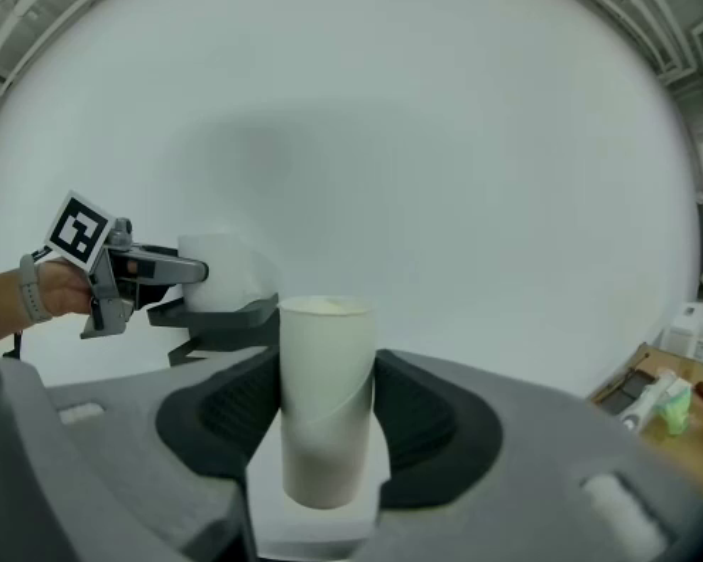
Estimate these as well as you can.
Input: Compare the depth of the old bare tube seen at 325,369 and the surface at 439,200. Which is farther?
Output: Of the old bare tube seen at 325,369 and the surface at 439,200, the one with the larger depth is the surface at 439,200.
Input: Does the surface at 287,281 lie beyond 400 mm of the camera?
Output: No
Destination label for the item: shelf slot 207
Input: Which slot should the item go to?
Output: The item should go to slot 207.
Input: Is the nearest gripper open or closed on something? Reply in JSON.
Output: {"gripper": "closed on something"}
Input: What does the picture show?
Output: A gripper in the foreground holds a pale cylindrical tube, while a hand at the left uses another gripper to hold a white object near a dark stand.
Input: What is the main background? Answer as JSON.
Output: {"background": "plain white wall"}
